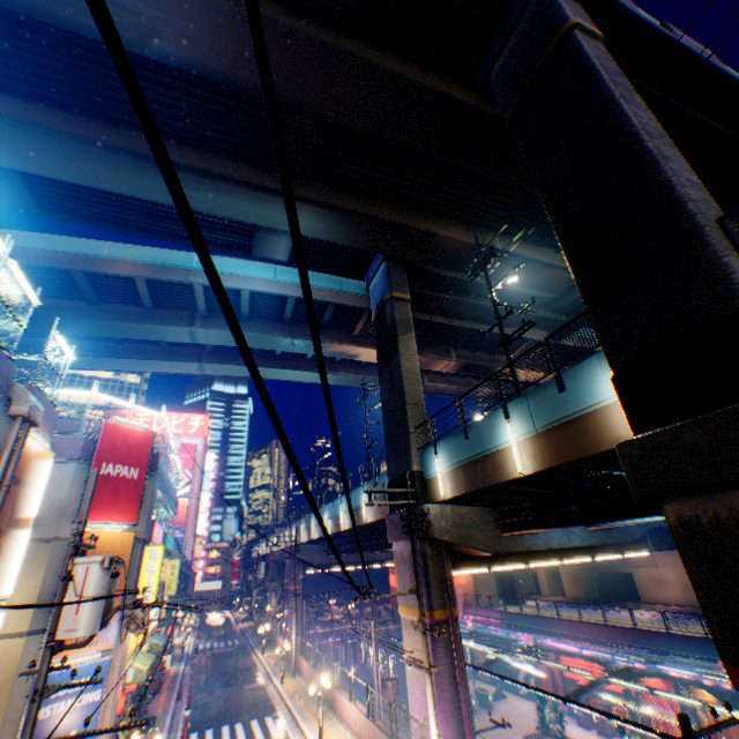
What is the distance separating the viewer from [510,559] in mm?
18797

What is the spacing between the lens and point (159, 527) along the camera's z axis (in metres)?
20.9

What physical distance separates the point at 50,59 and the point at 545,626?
168 ft

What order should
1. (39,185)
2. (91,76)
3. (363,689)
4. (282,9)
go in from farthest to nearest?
(363,689), (39,185), (91,76), (282,9)

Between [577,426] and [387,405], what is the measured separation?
39.7 ft

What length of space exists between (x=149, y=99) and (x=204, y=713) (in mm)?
32504

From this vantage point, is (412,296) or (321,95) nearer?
(321,95)

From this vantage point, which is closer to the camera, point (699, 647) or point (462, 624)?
point (699, 647)

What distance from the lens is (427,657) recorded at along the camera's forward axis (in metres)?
11.3

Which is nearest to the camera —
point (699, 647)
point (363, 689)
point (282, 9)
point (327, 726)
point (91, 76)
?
point (282, 9)

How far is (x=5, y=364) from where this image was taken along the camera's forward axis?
32.5 feet

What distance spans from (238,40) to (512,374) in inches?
625

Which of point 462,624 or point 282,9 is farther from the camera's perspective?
point 462,624

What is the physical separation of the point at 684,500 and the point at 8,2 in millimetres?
23807

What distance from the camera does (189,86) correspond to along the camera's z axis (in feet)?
52.1

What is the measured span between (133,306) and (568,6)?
2866 centimetres

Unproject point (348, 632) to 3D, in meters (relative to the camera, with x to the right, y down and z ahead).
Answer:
(-2.60, 31.95, 44.94)

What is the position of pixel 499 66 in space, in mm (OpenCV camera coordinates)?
(5183, -12093, 14742)

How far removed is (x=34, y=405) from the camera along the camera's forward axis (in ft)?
35.0

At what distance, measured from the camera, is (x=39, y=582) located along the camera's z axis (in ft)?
44.5

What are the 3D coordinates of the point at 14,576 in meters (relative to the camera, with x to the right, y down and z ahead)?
(-10.71, 6.25, 11.15)

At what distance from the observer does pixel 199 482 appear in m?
63.1

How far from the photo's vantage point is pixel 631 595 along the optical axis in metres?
49.4
